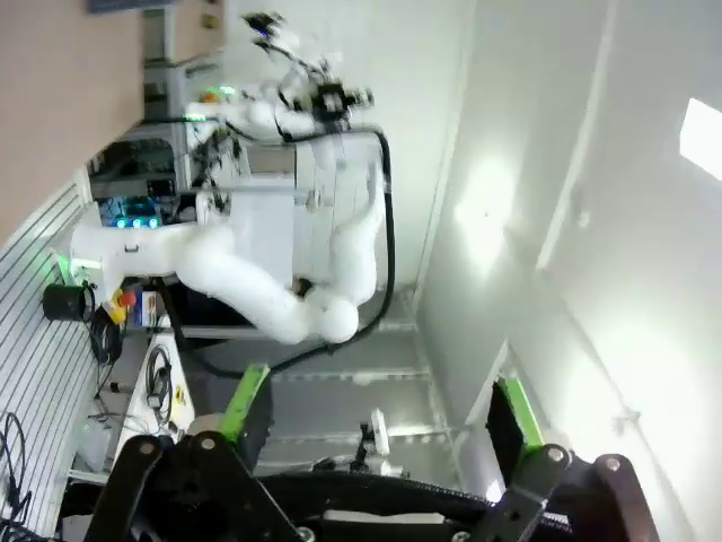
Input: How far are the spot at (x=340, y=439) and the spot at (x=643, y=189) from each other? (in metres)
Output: 2.551
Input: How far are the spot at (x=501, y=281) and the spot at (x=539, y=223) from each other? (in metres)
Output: 0.526
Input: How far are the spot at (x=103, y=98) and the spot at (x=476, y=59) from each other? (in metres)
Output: 2.911
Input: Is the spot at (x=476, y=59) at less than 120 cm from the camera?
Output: No.
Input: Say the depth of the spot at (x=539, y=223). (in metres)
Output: 2.187
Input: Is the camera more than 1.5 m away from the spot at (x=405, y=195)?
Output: Yes.
